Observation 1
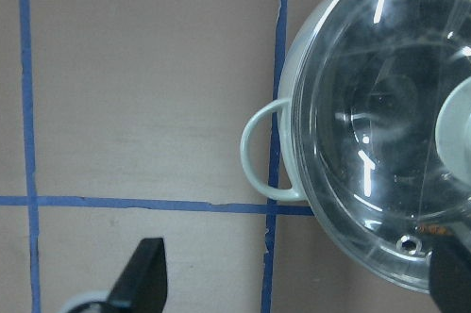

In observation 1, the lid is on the right.
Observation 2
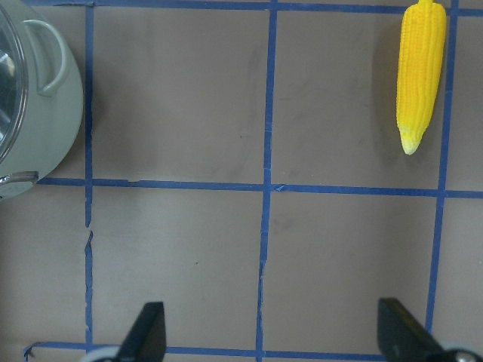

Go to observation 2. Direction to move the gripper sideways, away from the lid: right.
